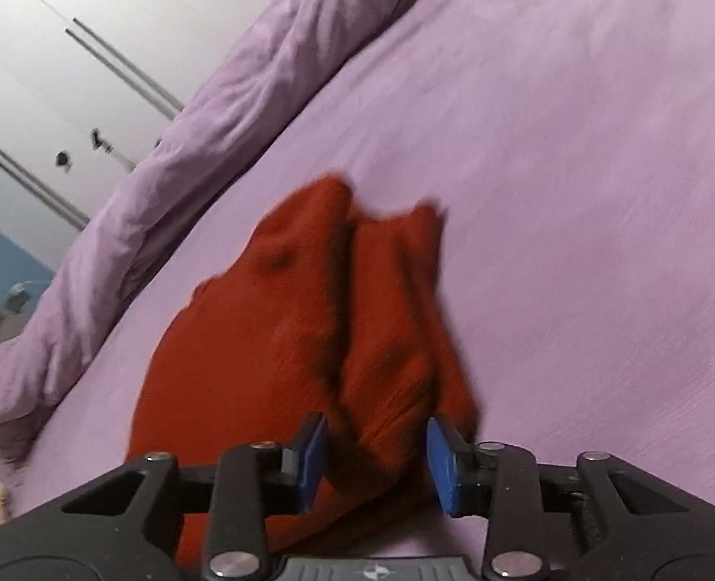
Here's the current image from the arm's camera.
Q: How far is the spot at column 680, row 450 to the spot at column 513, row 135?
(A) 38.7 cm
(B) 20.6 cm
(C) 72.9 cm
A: B
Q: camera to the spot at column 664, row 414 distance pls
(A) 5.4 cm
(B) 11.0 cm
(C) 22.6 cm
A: B
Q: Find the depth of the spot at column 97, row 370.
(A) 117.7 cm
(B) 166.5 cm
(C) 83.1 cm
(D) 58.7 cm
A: C
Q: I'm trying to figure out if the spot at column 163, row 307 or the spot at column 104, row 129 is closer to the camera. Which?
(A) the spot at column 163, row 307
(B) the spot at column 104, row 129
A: A
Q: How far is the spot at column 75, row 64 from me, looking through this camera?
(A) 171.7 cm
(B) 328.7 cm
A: A
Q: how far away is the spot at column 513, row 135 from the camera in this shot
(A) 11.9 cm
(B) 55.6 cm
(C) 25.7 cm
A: C
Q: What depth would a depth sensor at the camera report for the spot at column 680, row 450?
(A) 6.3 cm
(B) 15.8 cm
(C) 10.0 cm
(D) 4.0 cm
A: C
